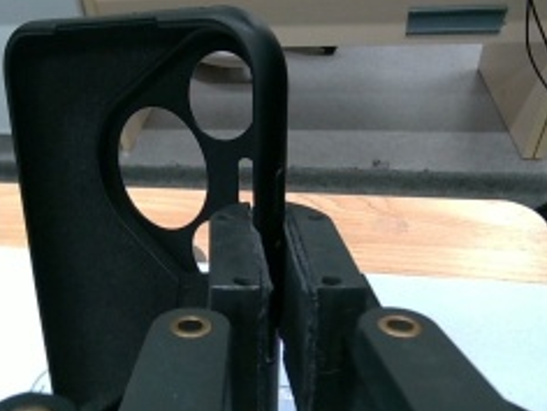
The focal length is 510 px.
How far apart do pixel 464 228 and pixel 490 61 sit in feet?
5.18

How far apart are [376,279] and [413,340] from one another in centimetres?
23.5

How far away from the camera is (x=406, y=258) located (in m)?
0.33

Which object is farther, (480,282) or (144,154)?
(144,154)

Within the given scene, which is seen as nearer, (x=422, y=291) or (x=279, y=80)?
(x=279, y=80)

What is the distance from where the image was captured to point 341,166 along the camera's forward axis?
145.7 cm

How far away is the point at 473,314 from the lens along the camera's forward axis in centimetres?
27.4

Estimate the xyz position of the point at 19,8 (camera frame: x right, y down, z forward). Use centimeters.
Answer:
(-66.5, -51.7, 126.4)

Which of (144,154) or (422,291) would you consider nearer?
(422,291)

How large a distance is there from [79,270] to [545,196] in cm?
141.3

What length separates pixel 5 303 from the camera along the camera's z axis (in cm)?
28.5

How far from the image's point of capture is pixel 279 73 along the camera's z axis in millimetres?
92

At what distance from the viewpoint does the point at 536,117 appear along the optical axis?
1.40m

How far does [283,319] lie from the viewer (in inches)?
3.62

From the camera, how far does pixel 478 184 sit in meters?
1.38

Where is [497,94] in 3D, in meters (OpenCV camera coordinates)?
(0.698, -0.350, 1.667)

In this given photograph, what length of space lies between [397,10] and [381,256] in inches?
41.30

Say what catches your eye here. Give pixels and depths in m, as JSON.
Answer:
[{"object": "case", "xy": [128, 226], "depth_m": 0.116}]
